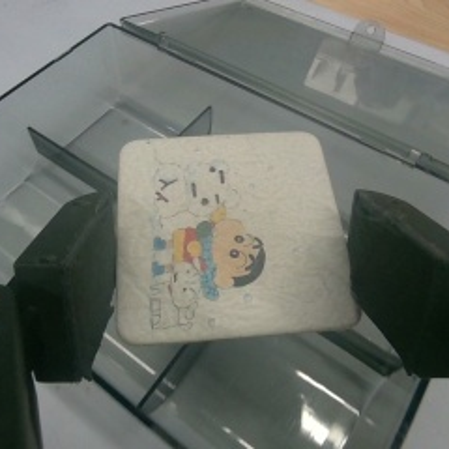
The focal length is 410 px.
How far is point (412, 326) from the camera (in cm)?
7.3
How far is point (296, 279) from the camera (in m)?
0.09
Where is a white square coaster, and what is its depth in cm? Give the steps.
Pixel: (232, 268)
Edges: (118, 243), (342, 230)
Apparent span = √((342 - 118)² + (243 - 230)²) = 224 px
True span ≈ 5.1 cm
Depth = focal length · true span / apparent span = 410 · 5.1 / 224 = 9.3 cm
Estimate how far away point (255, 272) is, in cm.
8.9
